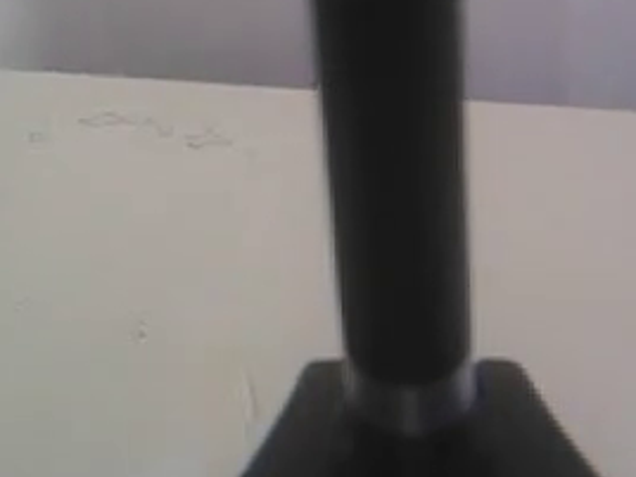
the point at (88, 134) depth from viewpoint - 0.519 meters
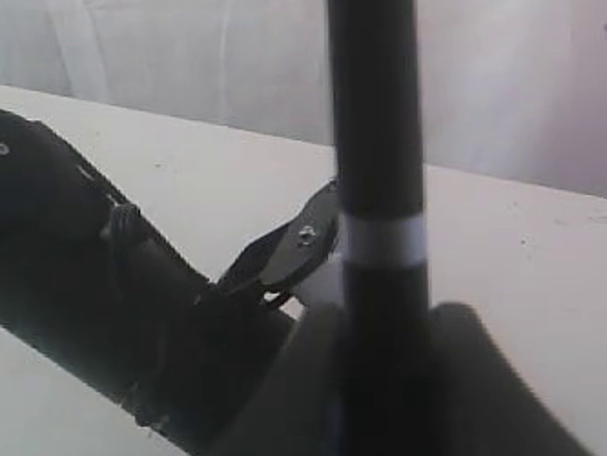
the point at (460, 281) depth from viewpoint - 0.572 meters
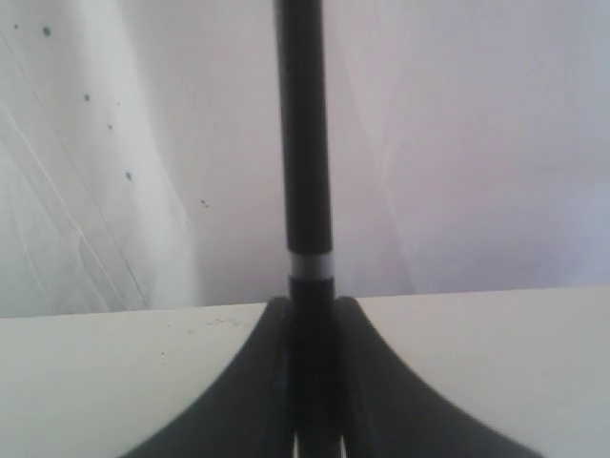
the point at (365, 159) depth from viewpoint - 0.494 meters
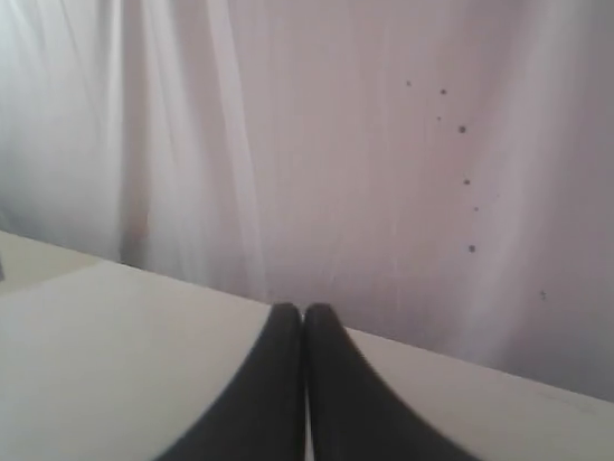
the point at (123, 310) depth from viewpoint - 1.067 meters
